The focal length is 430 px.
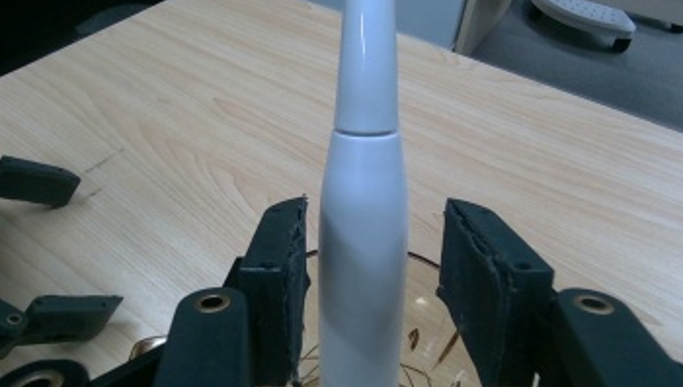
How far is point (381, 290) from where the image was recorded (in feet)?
0.30

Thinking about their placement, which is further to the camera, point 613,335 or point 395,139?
point 395,139

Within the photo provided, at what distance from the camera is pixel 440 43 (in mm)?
1387

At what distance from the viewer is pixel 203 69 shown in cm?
36.4

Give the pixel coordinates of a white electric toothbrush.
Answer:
(365,214)

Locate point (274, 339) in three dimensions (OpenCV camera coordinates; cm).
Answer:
(-1.2, 2.6, 7.4)

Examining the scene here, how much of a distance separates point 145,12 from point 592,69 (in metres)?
1.49

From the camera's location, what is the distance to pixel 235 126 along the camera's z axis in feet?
1.04

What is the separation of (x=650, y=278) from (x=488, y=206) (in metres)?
0.10

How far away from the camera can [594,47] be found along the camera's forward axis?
154.7cm

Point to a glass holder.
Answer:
(434, 382)

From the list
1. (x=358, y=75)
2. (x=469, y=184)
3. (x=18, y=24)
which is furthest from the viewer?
(x=18, y=24)

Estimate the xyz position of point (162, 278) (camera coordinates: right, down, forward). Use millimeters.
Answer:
(-100, 47, 234)

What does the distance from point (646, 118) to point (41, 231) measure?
1.54 meters

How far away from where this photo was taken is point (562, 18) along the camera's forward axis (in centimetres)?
152.4

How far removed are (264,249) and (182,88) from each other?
30.5 centimetres

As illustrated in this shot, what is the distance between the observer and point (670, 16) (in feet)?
3.39

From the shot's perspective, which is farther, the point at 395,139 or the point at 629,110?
the point at 629,110

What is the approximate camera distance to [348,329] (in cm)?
9.4
